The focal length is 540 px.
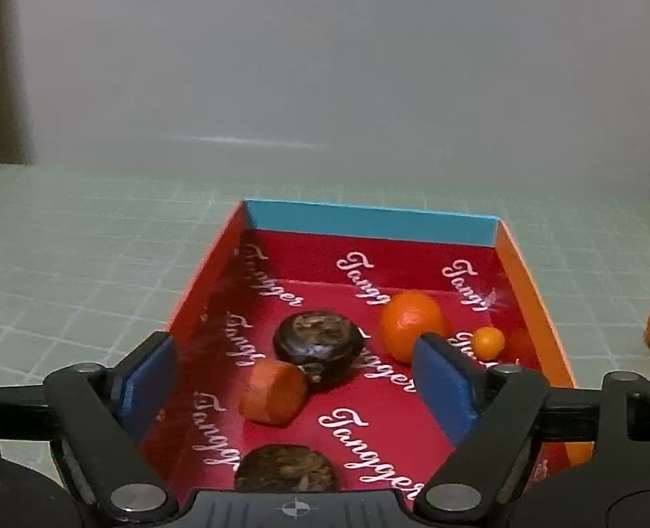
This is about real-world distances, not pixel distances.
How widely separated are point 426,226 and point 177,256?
17.7cm

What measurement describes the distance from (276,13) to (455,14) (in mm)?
173

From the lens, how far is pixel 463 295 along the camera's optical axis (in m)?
0.344

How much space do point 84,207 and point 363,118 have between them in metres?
0.280

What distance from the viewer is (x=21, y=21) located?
50.2cm

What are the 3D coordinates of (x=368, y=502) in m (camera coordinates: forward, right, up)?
(0.064, 0.006, -0.031)

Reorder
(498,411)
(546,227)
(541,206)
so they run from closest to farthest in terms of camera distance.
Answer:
(498,411) → (546,227) → (541,206)

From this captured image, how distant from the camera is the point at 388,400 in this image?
0.263 m

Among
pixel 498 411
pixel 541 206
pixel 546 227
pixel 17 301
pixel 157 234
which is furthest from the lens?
pixel 541 206

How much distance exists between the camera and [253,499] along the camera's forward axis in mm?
64

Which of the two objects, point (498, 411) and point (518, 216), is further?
point (518, 216)

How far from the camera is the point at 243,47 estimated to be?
1.631 feet

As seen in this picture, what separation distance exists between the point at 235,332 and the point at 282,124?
0.956 feet

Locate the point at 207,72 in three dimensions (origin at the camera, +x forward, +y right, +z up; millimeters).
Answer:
(513, -119, 195)

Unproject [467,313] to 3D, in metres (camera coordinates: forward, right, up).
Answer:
(0.327, 0.089, -0.032)

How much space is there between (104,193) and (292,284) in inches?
9.07

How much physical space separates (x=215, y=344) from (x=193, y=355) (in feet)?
0.125

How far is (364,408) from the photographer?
0.256 metres

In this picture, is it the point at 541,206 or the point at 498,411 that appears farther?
the point at 541,206

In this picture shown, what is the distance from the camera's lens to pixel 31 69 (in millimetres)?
531

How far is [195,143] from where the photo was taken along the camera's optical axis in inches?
21.72

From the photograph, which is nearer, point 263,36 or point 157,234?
point 157,234

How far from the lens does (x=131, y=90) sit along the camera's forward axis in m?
0.532
